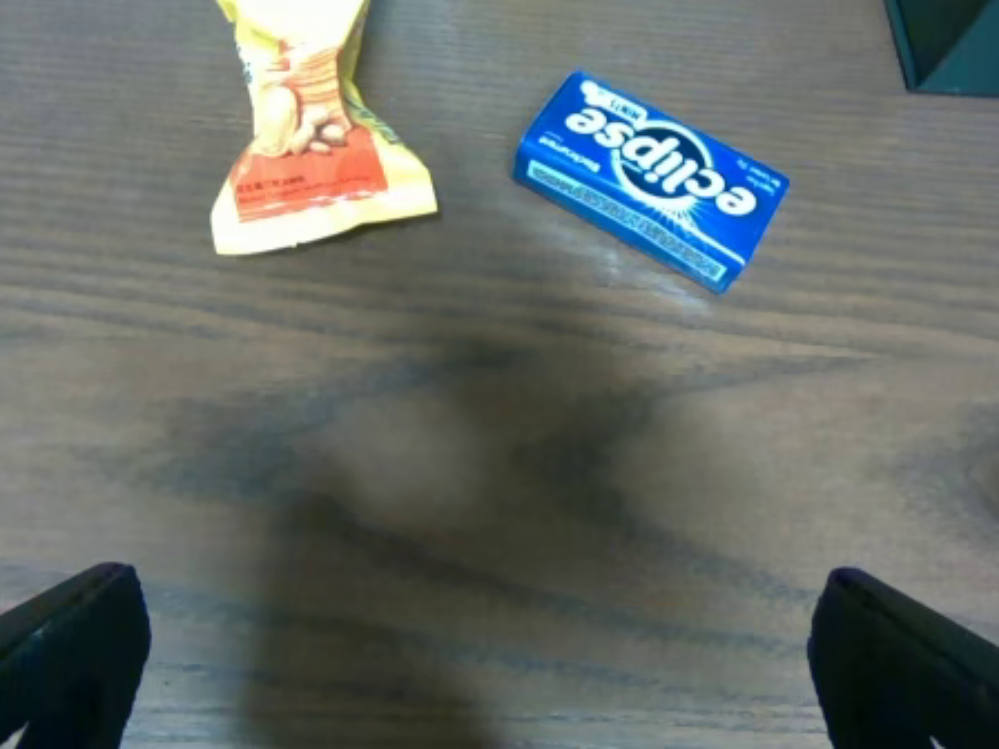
Query: More than 22 mm wide: is that true of the blue Eclipse gum box? Answer yes or no.
Result: yes
Query: How far off is the blue Eclipse gum box located at (629, 168) from the yellow-orange snack packet located at (326, 177)? A rough figure will do. Use a full sentence.
Result: The Euclidean distance from the yellow-orange snack packet located at (326, 177) to the blue Eclipse gum box located at (629, 168) measures 89 mm.
Query: What is the real-world size of the blue Eclipse gum box at its longest? A rough figure will do. Use a full sentence.
Result: The longest side of the blue Eclipse gum box is approximately 76 mm.
